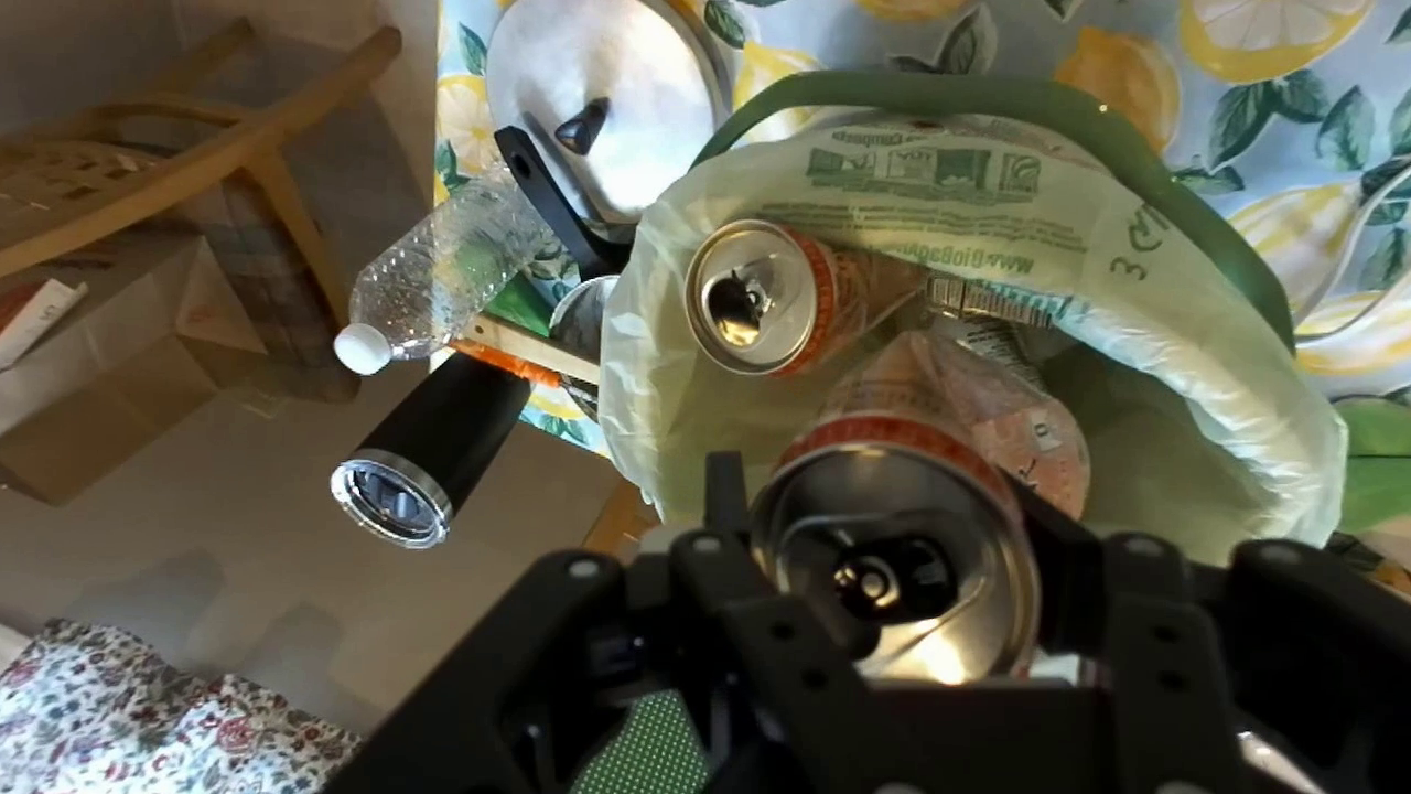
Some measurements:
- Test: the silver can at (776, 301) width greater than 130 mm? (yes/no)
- no
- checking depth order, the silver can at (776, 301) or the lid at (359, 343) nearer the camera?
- the silver can
